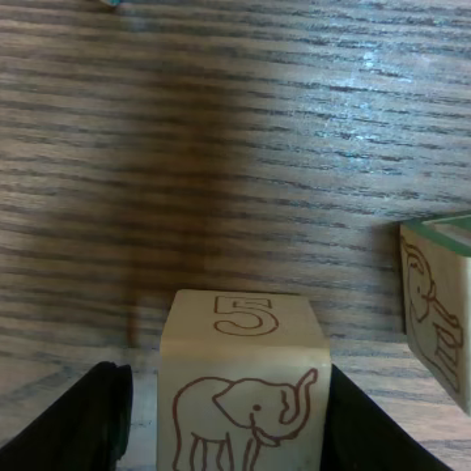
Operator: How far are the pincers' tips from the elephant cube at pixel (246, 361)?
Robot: Estimated at 2.5 cm.
